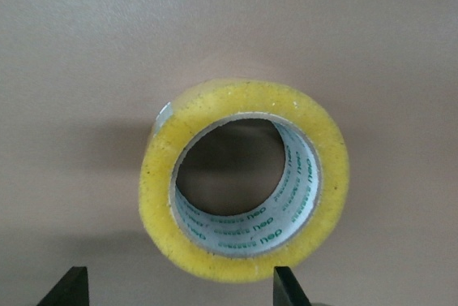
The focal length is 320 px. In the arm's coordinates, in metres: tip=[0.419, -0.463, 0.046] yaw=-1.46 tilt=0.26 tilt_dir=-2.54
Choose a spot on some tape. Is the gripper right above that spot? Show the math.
Tape: pixel (244, 265)
Going straight down, the gripper lands at: (176, 228)
Error right in the picture: about 0.032 m
Error up in the picture: about 0.007 m (measured parallel to the ground, though from here the point appears below the landing spot)
Picture right, in the arm's axes = (cos(yaw), sin(yaw)) = (cos(-1.46), sin(-1.46)) = (0.111, -0.994)
Picture up, in the arm's axes = (-sin(yaw), cos(yaw)) = (0.994, 0.111)
Move = error right * picture right + error up * picture up = 0.032 * (0.111, -0.994) + 0.007 * (0.994, 0.111) = (0.011, -0.031) m
Goal = tip + move = (0.419, -0.463) + (0.011, -0.031) = (0.430, -0.494) m
Distance to move = sqrt(0.011^2 + (-0.031)^2) = 0.033 m
Lined up (within 0.02 m)? 0.033 >= 0.02, so no
